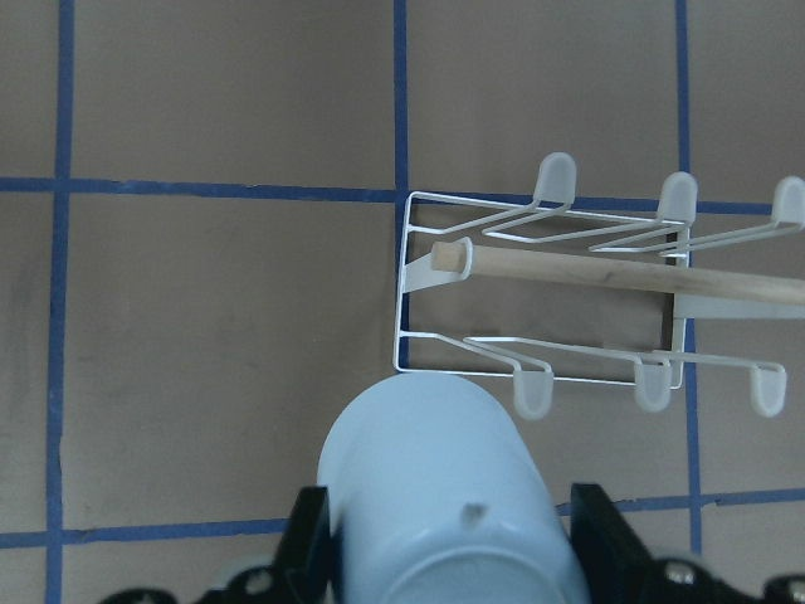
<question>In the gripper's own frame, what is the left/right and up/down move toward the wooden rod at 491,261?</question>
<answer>right by 27 millimeters, up by 64 millimeters</answer>
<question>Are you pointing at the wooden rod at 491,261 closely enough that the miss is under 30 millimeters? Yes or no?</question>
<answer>no</answer>
